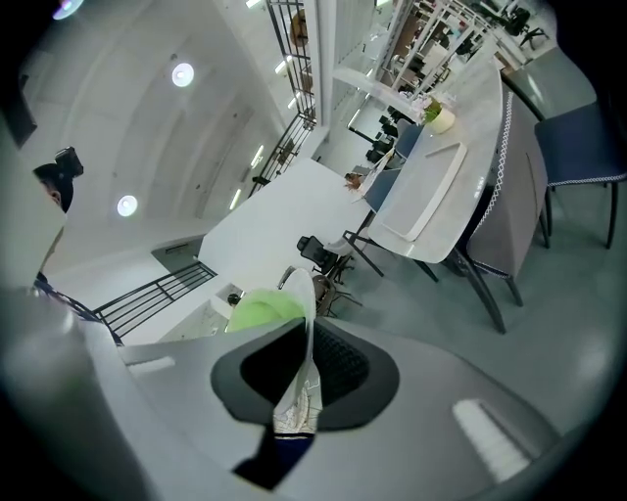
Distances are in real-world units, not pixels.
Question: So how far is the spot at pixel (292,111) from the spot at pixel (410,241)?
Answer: Straight line: 6.18 m.

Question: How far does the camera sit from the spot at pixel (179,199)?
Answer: About 4.14 m from the camera.

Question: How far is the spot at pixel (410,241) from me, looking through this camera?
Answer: Around 0.42 m.

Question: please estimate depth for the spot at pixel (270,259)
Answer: Around 3.59 m.

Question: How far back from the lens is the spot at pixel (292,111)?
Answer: Close to 4.14 m.

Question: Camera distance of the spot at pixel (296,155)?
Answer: It's 4.63 m away.

